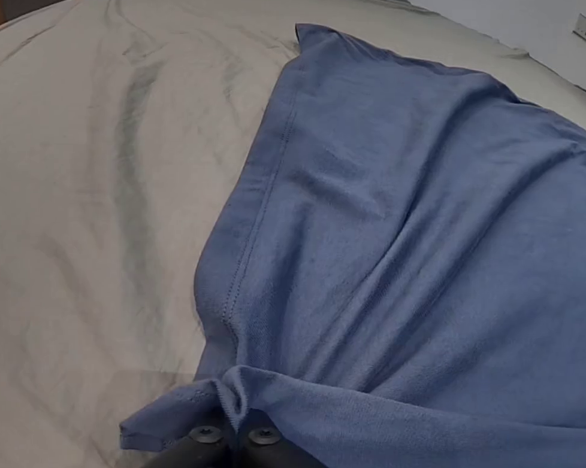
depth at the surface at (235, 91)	271 millimeters
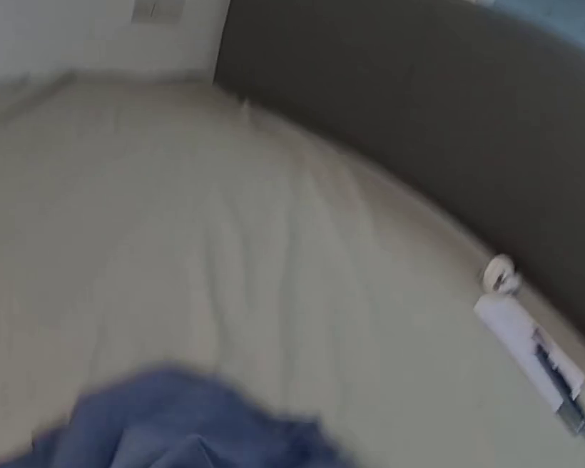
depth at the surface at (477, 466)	351 millimeters
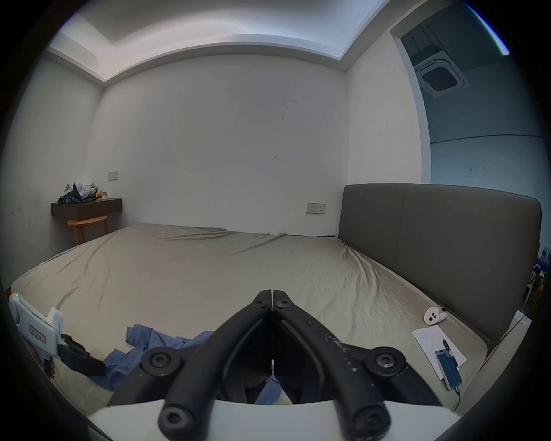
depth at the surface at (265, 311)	81 millimeters
